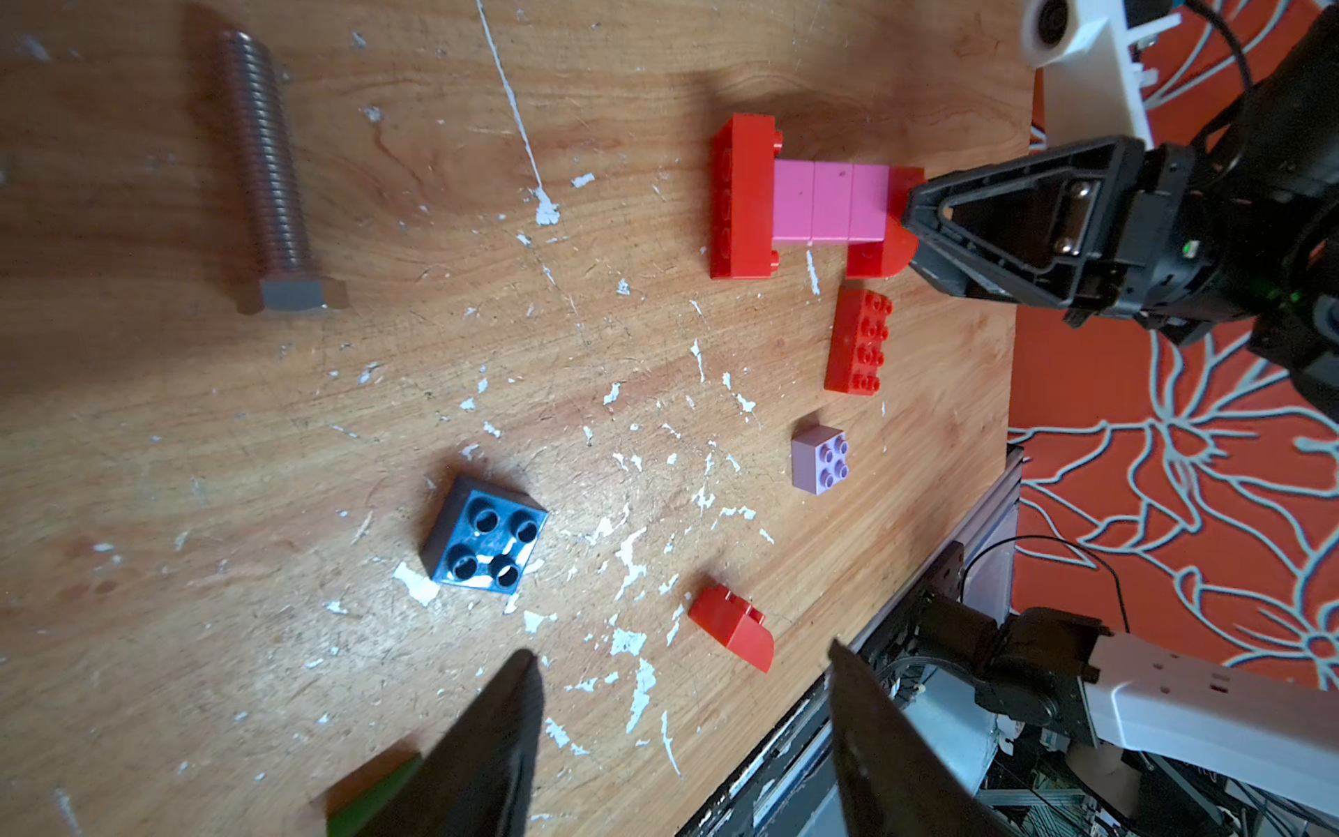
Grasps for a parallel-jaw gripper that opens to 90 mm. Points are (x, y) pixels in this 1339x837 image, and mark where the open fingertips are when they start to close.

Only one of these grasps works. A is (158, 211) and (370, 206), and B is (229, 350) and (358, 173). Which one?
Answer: A

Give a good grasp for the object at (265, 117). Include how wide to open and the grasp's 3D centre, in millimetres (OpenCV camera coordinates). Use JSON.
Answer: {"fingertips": [[178, 179], [344, 186]], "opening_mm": 35, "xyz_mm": [-111, -57, 128]}

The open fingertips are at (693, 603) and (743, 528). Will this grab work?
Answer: No

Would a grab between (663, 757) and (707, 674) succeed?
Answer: No

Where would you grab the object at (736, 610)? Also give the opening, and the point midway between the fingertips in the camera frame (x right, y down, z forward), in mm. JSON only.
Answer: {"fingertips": [[706, 656], [747, 581]], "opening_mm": 47, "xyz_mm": [31, 118, 279]}

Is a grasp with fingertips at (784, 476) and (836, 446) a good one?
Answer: Yes

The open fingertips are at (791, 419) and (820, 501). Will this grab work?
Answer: Yes

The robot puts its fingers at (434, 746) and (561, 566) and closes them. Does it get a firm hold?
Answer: No

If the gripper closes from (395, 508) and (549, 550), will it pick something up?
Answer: Yes

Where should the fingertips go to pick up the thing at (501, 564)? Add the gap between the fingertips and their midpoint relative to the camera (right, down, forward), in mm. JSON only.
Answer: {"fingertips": [[409, 508], [541, 545]], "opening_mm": 54, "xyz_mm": [-74, 44, 179]}

